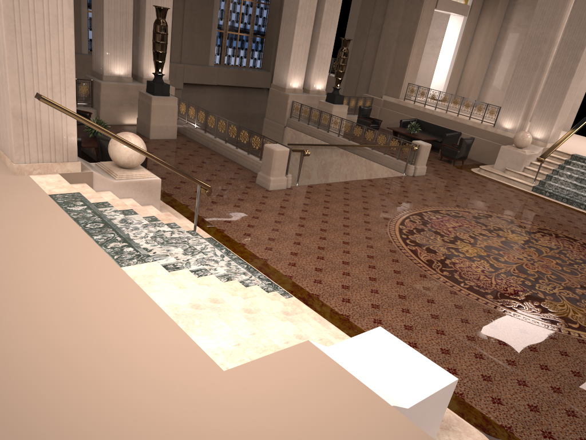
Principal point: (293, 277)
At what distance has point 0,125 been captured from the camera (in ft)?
19.1

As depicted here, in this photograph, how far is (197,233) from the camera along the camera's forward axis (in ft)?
22.3

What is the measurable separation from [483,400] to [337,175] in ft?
34.6

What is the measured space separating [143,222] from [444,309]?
13.1 ft

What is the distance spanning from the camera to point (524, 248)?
9514mm

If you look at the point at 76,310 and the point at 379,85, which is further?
the point at 379,85

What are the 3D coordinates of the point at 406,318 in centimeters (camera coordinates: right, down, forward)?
(143, 51, 634)

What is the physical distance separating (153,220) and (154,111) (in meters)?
6.36

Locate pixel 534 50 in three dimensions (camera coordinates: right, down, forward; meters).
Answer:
(6.97, -6.56, 14.56)

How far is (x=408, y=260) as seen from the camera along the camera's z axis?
799 cm

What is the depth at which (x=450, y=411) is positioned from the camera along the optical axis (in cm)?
463

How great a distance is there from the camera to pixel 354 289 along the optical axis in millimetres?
6796

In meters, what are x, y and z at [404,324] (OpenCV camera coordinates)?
(1.37, 0.57, 6.19)

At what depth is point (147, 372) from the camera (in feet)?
10.4

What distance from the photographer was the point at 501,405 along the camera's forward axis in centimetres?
508

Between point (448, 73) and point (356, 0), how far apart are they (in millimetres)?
4863

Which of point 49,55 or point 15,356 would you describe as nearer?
point 15,356

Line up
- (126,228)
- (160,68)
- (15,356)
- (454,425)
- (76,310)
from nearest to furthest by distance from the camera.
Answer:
(15,356)
(76,310)
(454,425)
(126,228)
(160,68)

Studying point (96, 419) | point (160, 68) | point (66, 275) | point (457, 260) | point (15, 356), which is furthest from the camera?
point (160, 68)

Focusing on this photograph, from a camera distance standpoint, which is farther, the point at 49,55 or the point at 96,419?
the point at 49,55

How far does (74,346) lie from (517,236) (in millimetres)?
9072

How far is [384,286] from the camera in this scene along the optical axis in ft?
23.1

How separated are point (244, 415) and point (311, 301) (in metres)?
3.41
